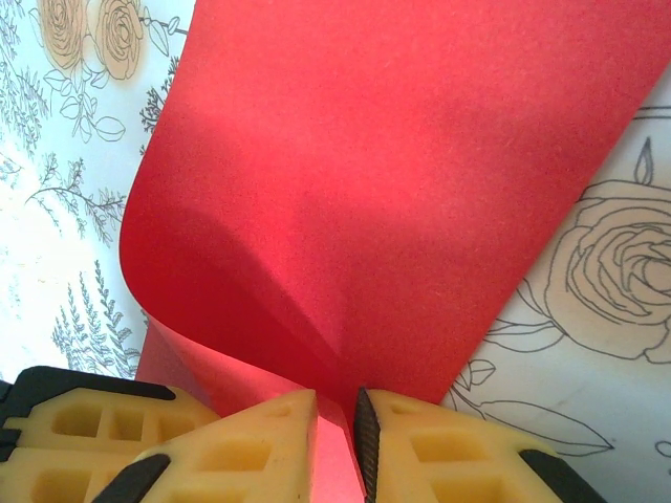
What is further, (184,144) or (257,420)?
(184,144)

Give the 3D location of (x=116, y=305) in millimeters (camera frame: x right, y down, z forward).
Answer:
(-89, 22, 162)

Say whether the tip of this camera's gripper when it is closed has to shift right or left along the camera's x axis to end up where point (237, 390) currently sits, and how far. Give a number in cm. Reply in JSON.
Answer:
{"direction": "left", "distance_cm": 2.9}

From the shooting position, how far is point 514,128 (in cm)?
6.3

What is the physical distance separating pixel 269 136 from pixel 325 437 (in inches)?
2.85

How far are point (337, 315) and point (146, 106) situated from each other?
0.089 metres

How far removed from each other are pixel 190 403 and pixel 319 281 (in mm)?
62

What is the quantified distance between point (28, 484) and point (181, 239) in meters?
0.063

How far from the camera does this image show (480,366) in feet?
0.245

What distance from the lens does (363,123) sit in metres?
0.079

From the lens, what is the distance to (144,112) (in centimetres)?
12.5

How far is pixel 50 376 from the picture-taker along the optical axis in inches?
4.25

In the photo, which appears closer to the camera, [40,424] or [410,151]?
[410,151]

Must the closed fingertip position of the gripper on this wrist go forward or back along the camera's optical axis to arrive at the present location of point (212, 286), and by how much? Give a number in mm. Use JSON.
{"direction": "forward", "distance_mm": 20}

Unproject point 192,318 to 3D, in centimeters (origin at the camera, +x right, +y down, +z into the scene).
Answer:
(-4.1, 1.9, 11.5)

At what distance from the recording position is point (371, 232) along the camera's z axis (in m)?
0.082

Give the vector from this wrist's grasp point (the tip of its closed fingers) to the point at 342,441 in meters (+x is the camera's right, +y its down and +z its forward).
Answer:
(0.000, 0.009, 0.002)

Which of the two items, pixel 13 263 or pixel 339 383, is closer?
pixel 339 383

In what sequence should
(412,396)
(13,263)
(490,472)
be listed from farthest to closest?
1. (13,263)
2. (412,396)
3. (490,472)

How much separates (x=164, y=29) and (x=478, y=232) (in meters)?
0.101

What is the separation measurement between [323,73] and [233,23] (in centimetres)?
2.9

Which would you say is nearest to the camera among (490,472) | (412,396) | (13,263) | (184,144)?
(490,472)

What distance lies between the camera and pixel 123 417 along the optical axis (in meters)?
0.108

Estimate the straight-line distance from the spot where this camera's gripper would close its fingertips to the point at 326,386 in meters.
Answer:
0.007

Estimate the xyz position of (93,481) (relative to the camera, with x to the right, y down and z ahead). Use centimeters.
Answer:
(-5.3, 4.9, 8.7)

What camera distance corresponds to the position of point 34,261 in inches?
8.45

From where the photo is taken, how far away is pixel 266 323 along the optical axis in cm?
10.5
